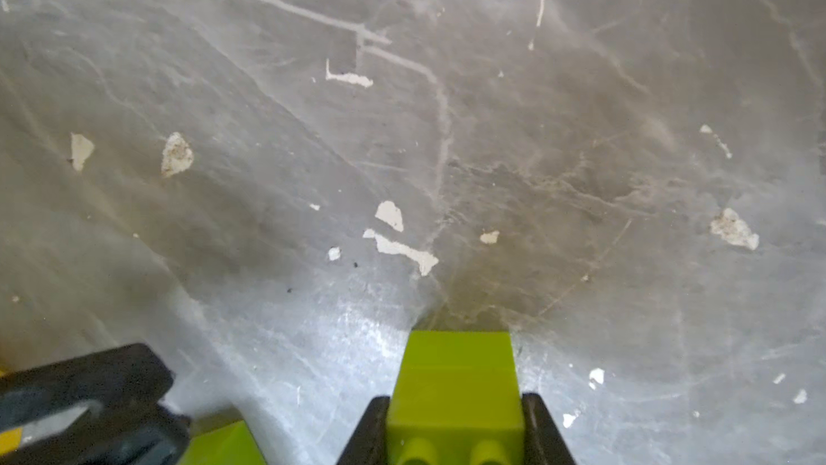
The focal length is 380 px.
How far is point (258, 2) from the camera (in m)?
0.088
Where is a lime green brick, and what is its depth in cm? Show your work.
Position in the image: (457, 426)
Edge pixels: (386, 433), (523, 433)
Size in pixels = 523 - 386 = 137 px
Physical size ≈ 2.7 cm
Distance from the camera = focal length * physical size / size in pixels = 380 * 2.7 / 137 = 7.5 cm
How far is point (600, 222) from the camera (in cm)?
9.8
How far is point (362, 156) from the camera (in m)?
0.095
